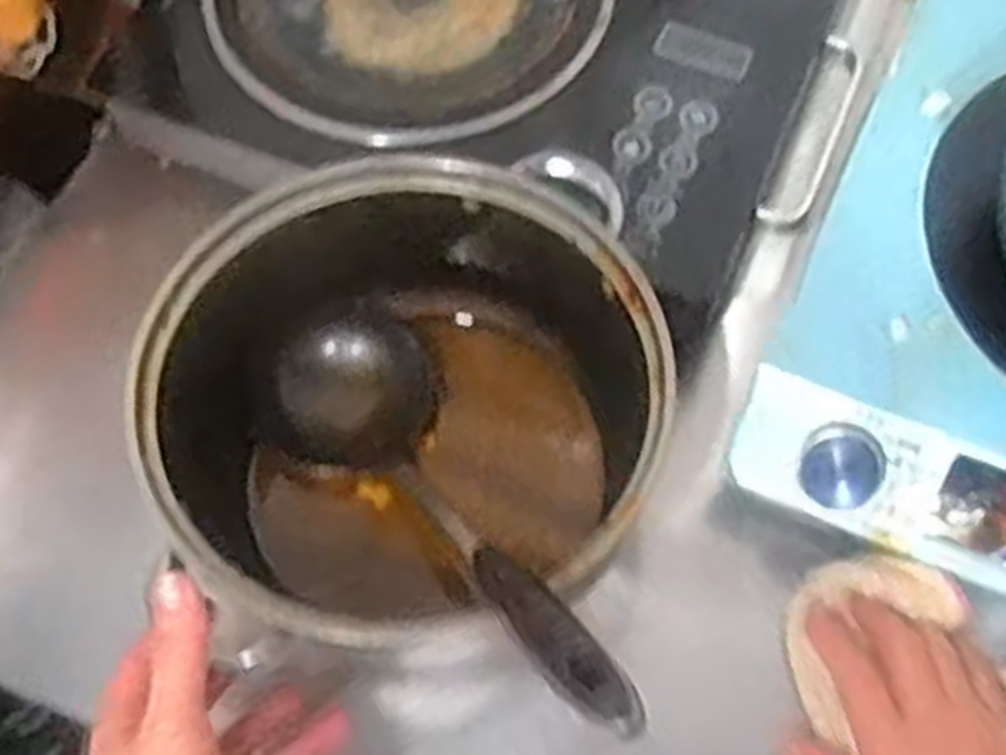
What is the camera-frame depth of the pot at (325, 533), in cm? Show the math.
Edges: (126, 404), (675, 404)
Actual size parallel to the image plane ≈ 26.3 cm
Size in the image = 675 - 126 = 549 px
Focal length ≈ 1180 px
Depth = focal length × actual size / size in the image = 1180 × 26.3 / 549 = 56.5 cm
